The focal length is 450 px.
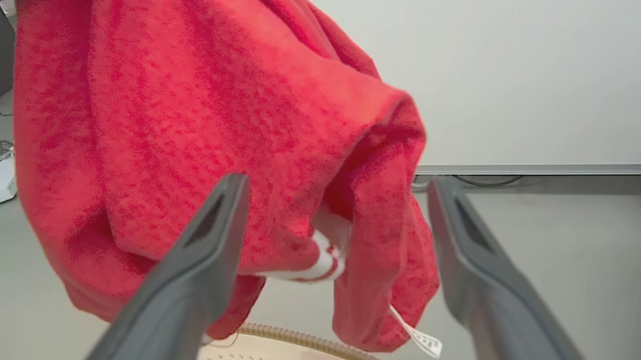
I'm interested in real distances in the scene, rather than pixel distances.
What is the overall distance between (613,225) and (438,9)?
433 mm

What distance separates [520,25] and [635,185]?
0.38 meters

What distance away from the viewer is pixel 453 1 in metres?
0.58

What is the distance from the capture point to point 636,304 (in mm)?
568

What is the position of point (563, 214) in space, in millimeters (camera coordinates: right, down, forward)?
(398, 57, 717)

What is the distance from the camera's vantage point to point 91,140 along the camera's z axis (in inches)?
6.13

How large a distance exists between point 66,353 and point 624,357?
786 millimetres

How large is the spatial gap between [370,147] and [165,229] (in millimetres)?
74

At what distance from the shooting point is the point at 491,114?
0.67m

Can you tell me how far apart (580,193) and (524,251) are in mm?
172

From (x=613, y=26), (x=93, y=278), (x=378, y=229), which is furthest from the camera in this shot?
(x=613, y=26)

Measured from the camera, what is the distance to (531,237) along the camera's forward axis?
0.69 metres

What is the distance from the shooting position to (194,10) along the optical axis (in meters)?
0.14

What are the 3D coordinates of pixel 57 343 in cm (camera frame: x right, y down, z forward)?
(-42.0, 26.2, 73.5)

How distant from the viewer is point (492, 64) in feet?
2.02

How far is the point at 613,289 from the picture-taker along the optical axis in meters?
0.59

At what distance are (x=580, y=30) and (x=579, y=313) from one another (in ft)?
1.22

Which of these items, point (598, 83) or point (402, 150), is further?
point (598, 83)

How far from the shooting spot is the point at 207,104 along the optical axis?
0.464 feet

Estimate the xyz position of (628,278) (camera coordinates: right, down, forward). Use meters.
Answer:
(0.428, 0.137, 0.600)

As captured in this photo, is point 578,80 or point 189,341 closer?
point 189,341

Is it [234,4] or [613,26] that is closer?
[234,4]

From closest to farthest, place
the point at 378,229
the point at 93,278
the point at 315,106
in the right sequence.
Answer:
1. the point at 315,106
2. the point at 378,229
3. the point at 93,278
